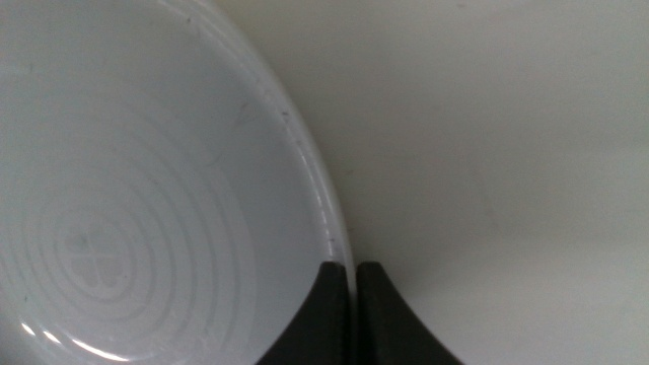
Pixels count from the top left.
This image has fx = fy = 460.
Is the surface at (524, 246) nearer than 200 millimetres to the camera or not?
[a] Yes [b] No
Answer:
[a]
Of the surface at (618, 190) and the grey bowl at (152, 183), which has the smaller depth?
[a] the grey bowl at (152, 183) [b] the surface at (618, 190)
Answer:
[b]
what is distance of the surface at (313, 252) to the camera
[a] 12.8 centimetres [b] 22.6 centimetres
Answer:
[a]
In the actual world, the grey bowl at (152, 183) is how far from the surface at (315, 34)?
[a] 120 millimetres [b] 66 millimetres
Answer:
[b]
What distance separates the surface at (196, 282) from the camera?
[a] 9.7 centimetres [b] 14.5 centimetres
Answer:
[b]
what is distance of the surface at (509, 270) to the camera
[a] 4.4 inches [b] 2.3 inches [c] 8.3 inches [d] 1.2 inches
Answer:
[a]
